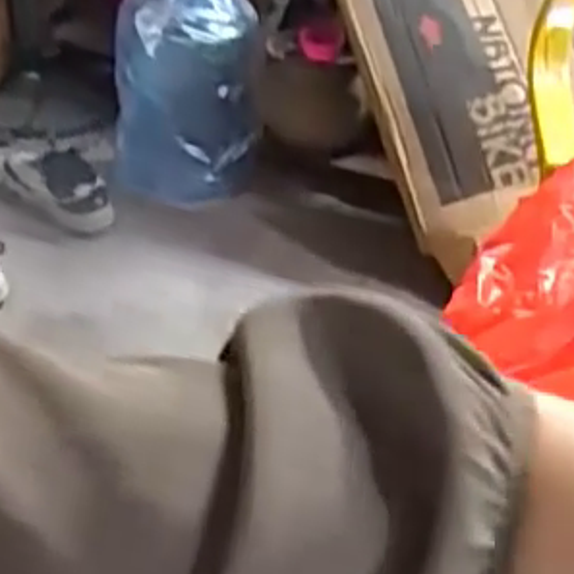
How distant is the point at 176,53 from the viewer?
2.28m

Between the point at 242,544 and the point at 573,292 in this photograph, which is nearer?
the point at 242,544

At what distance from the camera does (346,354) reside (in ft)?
0.85

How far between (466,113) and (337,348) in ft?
6.18

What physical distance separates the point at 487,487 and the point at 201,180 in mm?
2204

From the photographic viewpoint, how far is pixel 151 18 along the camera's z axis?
219.4 centimetres

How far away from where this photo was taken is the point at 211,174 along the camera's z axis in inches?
94.34

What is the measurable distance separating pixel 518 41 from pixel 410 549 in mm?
2189

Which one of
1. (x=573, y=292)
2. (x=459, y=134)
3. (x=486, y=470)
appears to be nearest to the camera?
(x=486, y=470)

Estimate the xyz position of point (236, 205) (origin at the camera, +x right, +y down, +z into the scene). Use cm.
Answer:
(-10.9, -17.9, 241.3)

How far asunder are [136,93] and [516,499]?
2.15m

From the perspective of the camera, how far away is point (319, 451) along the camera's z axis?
0.26 m

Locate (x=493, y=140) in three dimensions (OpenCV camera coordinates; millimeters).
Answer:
(403, -286, 2084)

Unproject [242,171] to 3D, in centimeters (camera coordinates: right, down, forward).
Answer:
(-9.5, -25.3, 239.1)

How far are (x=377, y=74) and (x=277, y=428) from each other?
2130 mm

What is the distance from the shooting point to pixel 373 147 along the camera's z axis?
2.40 m

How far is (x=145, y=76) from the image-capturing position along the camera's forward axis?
91.34 inches

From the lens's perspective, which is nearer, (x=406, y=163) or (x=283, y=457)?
(x=283, y=457)

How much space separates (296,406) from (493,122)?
74.29 inches

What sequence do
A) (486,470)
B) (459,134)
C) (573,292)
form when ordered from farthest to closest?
(459,134) → (573,292) → (486,470)

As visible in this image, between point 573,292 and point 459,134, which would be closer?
point 573,292

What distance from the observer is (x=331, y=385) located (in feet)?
0.86

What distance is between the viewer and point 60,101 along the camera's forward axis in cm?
288.6
